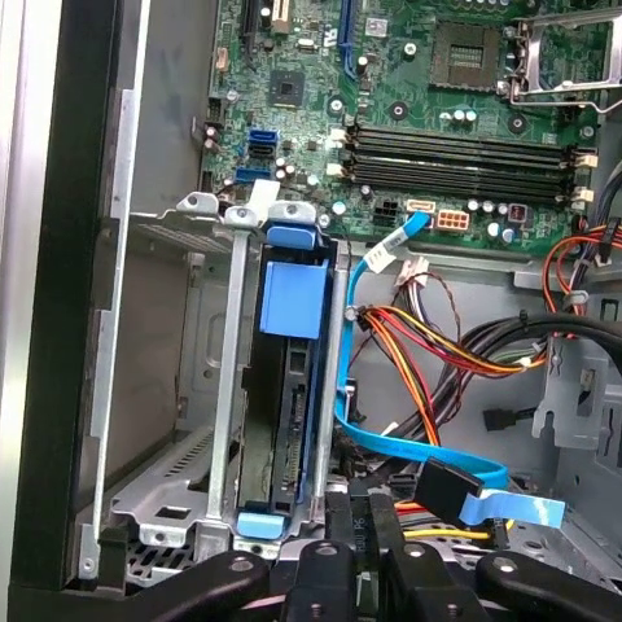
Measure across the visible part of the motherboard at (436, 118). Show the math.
Real size ≈ 24.5 cm
Opposite edges: (209, 103), (598, 129)
Size in pixels = √((598 - 209)² + (129 - 103)²) = 390 px
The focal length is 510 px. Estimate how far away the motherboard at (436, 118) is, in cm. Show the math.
Depth = focal length × real size / size in pixels = 510 × 24.5 / 390 = 32.0 cm
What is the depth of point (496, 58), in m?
0.320
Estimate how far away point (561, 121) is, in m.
0.321
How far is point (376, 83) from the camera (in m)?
0.323
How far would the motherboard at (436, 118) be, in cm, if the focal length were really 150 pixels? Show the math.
Depth = focal length × real size / size in pixels = 150 × 24.5 / 390 = 9.4 cm
